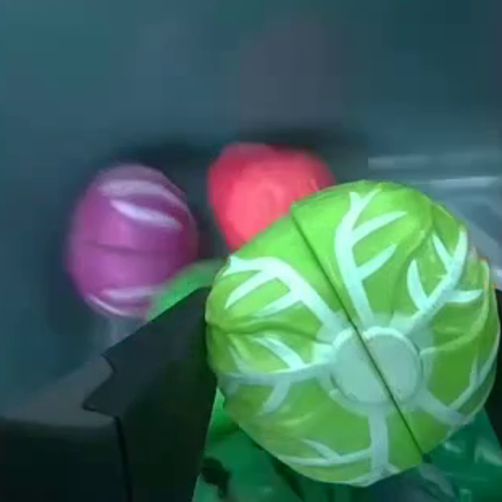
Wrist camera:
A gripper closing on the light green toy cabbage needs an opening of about 5 cm.
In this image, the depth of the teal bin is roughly 14 cm.
